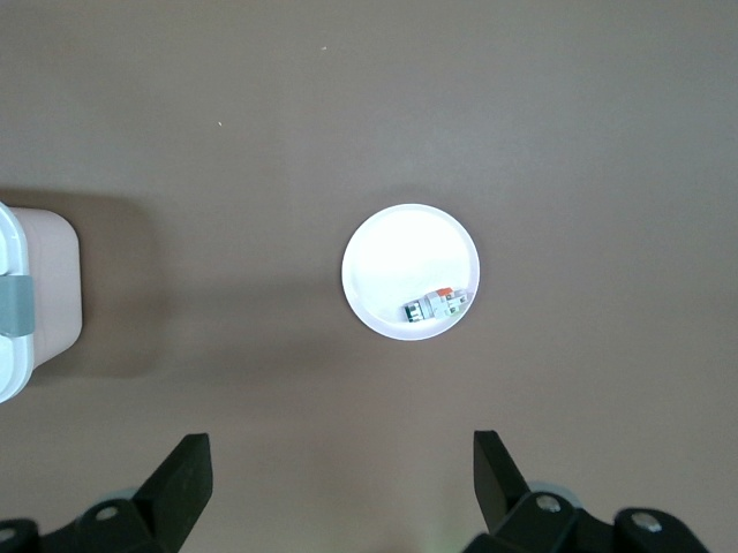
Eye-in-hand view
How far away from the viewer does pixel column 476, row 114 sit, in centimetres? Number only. 58.8
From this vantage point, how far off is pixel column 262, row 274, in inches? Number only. 24.3
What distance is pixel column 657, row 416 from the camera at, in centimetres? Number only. 65.1
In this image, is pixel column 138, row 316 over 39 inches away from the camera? No.
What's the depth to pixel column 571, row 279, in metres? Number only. 0.620
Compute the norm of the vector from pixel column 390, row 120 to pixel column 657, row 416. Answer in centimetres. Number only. 57.6
